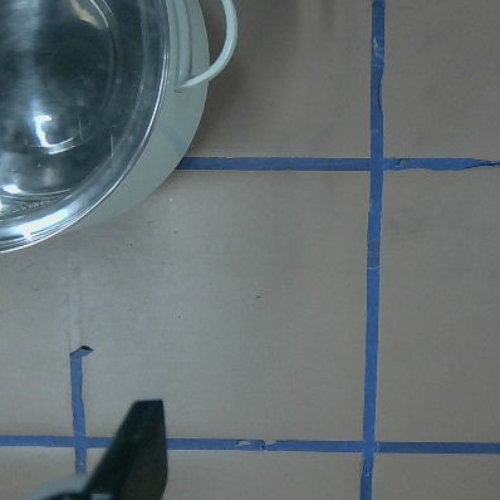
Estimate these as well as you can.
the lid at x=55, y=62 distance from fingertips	34.7 cm
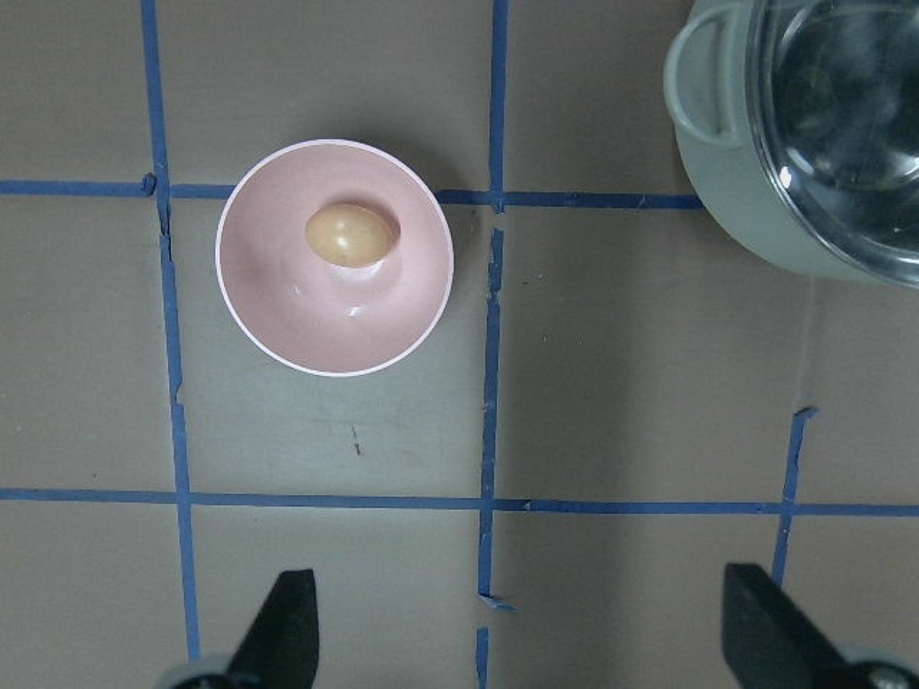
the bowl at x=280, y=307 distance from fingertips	34.8 cm
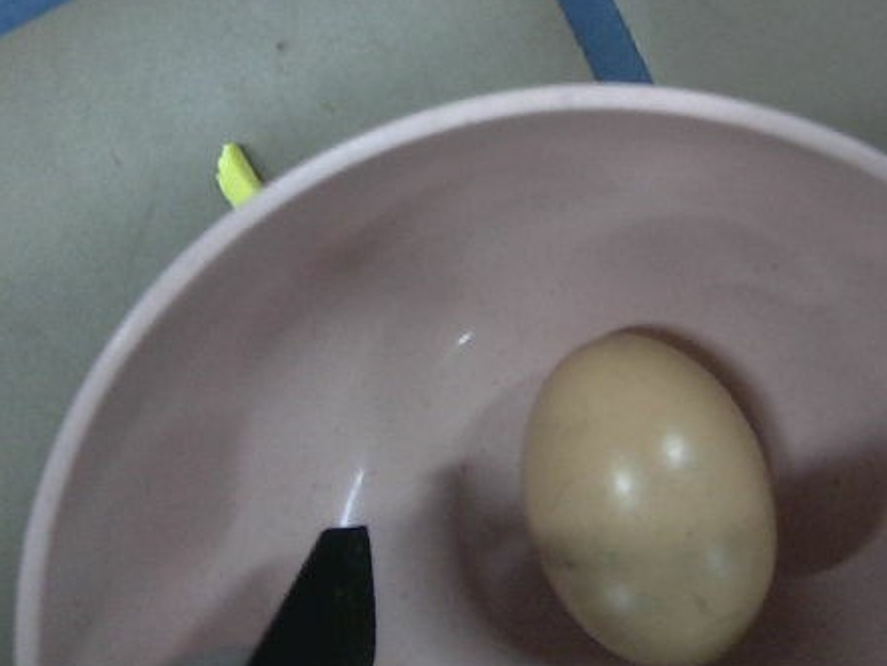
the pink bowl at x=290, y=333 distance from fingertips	7.1 cm
